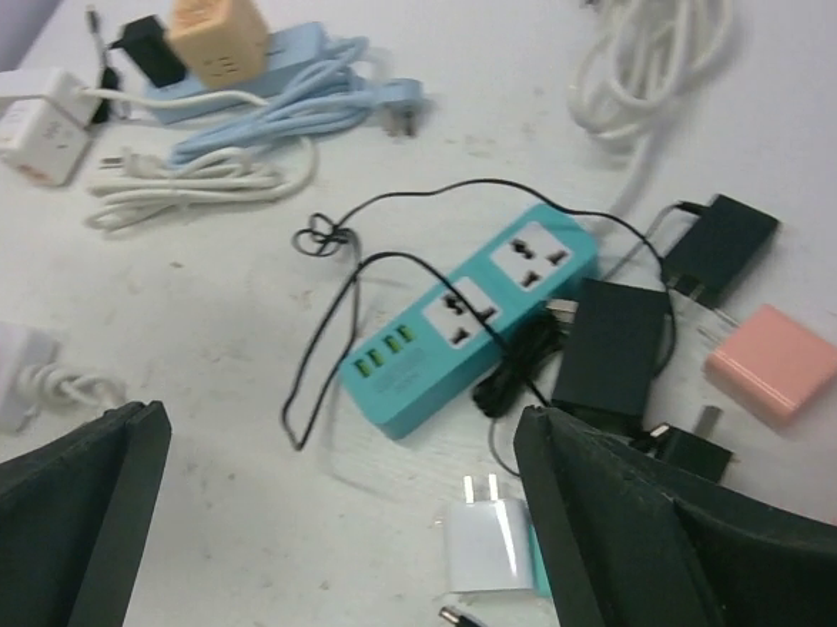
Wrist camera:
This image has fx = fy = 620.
[request] Which way, right or left, is the correct direction to pan the camera to centre the white plug at x=12, y=371?
[reply] left
[request] Cropping steadily from the right border, which object starts losing pixels first: the white plug at x=12, y=371 or the small white charger at x=486, y=542?
[reply] the small white charger
[request] Would the small white charger at x=486, y=542 need a longer hook than the white plug at x=12, y=371 to pull it in to the camera?
[reply] no
